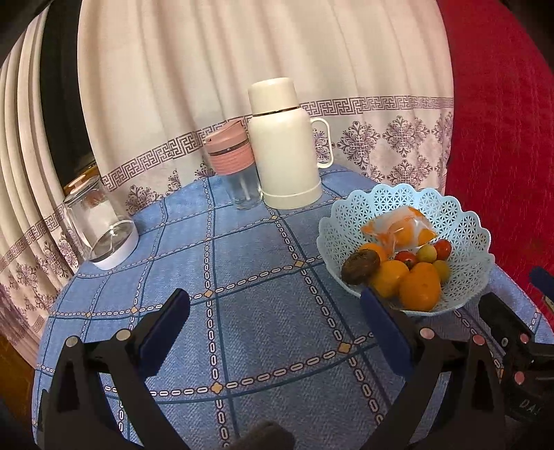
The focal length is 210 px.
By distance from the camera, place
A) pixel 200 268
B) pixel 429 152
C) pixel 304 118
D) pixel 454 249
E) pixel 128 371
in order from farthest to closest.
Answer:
pixel 429 152 > pixel 304 118 > pixel 200 268 > pixel 454 249 > pixel 128 371

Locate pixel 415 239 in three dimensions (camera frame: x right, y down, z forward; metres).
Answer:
(0.162, 0.013, 0.207)

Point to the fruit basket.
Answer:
[461,222]

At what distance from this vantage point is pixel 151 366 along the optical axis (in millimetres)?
61

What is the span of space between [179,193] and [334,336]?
47.1 centimetres

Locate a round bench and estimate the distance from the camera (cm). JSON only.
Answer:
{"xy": [242, 312], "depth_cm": 22.6}

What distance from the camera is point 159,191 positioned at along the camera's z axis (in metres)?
0.559

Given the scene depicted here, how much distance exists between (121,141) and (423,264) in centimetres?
67.5

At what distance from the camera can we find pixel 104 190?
1.164 feet

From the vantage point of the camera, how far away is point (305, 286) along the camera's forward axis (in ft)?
0.784

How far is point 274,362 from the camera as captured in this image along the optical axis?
0.169 meters

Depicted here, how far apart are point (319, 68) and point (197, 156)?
1.357 feet

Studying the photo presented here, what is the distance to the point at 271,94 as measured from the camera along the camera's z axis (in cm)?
30.9

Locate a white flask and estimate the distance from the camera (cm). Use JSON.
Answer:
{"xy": [287, 145], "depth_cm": 34.9}

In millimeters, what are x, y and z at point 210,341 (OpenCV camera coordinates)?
(-70, 123, 199)

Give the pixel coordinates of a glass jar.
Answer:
(100, 230)

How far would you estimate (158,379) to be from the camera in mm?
159

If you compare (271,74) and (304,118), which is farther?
(271,74)

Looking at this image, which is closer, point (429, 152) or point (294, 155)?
point (294, 155)

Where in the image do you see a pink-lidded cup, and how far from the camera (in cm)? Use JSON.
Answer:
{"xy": [235, 166], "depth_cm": 37.5}

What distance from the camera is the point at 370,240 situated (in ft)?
0.851

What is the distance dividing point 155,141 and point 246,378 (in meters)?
0.580
